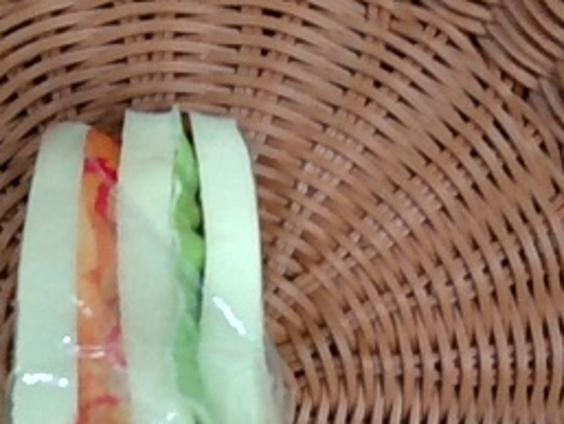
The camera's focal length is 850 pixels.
Distance of the spot at pixel (x=211, y=328) from the lens?
16.5 centimetres.

So how far away from us is the spot at pixel (x=470, y=84) in this picture?
21.7 centimetres.

Tell me the distance between the spot at pixel (x=470, y=84) and the spot at pixel (x=257, y=110).
5.3 centimetres.

If you measured straight from the spot at pixel (x=332, y=361) to the spot at pixel (x=275, y=242) with a ruler, what would you get?
3.4 centimetres.

Can you measure the spot at pixel (x=551, y=71) to the spot at pixel (x=492, y=77)?
1.5 centimetres.

Give me the range from the camera to the spot at pixel (x=332, y=361).
22.1 centimetres.

In this picture, how far from the camera is the spot at pixel (x=257, y=110)?
21.8 centimetres.

From the camera, how far is the spot at pixel (x=551, y=71)?
20.7 centimetres.

